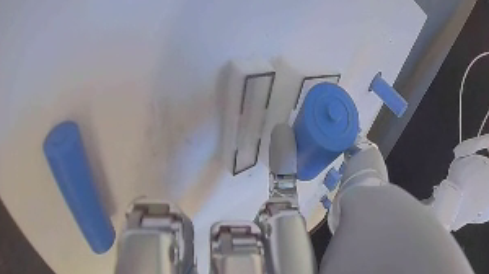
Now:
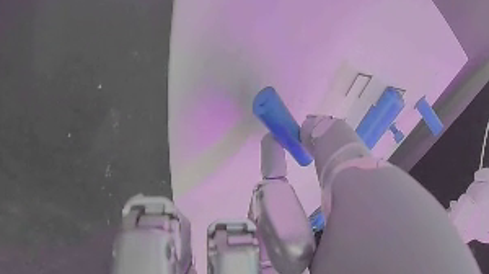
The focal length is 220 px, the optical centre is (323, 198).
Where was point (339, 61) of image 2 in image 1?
[216, 71]
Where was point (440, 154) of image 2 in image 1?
[416, 132]
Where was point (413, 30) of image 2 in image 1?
out of view
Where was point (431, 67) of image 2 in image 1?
[377, 39]
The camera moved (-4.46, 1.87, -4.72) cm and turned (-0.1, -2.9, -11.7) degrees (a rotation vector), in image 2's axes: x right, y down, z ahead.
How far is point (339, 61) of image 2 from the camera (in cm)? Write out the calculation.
Same point in image 1: (216, 71)
Lens distortion: too large to triangulate
Depth by eye ≈ 13.6 cm
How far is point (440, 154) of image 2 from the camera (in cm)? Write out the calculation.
Same point in image 1: (416, 132)
Lens distortion: too large to triangulate
Depth by eye ≈ 75.3 cm
